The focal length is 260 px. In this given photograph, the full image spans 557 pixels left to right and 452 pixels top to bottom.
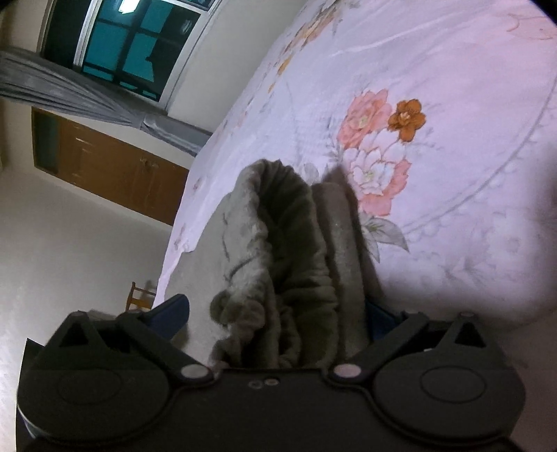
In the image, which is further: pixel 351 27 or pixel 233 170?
pixel 233 170

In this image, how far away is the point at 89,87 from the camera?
1.317 m

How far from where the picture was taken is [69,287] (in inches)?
74.48

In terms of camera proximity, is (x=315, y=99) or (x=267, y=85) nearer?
(x=315, y=99)

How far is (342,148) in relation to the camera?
19.6 cm

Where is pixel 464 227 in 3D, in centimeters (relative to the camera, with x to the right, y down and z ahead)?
(8.4, -0.5, 9.2)

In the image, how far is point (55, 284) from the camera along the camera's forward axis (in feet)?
5.946

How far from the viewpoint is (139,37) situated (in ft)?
4.095

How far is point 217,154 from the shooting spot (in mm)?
848

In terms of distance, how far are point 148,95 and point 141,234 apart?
1489 mm

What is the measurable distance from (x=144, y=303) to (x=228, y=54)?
7.040 feet

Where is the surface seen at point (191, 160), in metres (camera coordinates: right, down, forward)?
(-0.681, -0.649, 2.022)

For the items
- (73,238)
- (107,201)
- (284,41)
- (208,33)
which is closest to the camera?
(284,41)

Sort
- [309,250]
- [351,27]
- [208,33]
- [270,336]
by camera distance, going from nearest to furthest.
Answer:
[270,336]
[309,250]
[351,27]
[208,33]

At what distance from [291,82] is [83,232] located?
2690 mm

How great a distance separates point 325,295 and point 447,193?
0.078 metres

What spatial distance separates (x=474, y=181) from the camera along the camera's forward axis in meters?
0.091

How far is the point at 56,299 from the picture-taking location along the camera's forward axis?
177.5cm

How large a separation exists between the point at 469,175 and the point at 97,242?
9.392 ft

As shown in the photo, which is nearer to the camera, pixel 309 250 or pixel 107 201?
pixel 309 250

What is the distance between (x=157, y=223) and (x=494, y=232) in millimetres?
2954

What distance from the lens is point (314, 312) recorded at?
0.360ft

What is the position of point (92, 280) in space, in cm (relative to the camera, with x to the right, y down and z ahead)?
(-177.0, 40.8, 206.1)
